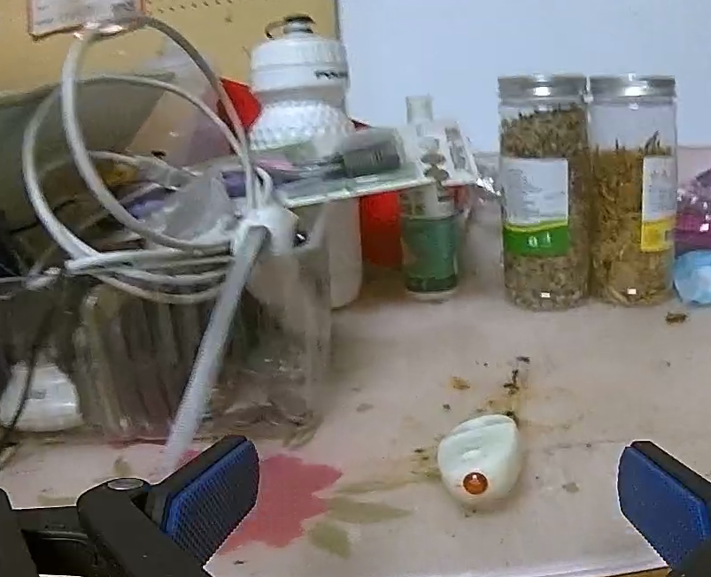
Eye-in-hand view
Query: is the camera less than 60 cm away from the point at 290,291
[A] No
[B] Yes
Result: B
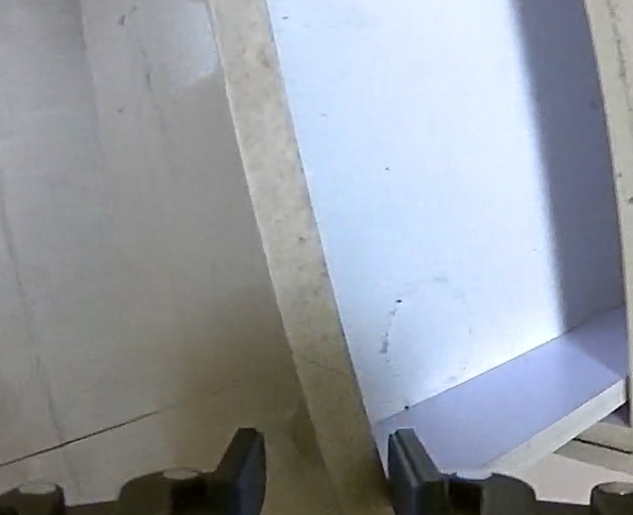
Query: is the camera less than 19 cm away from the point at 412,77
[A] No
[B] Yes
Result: A
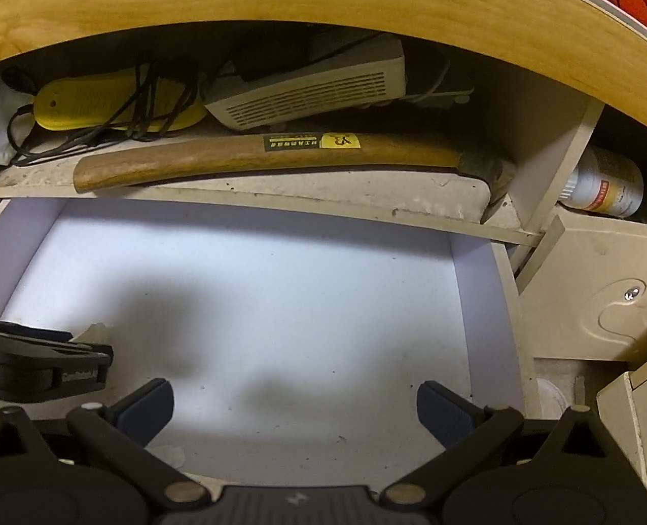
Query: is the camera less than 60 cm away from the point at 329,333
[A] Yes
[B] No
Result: A
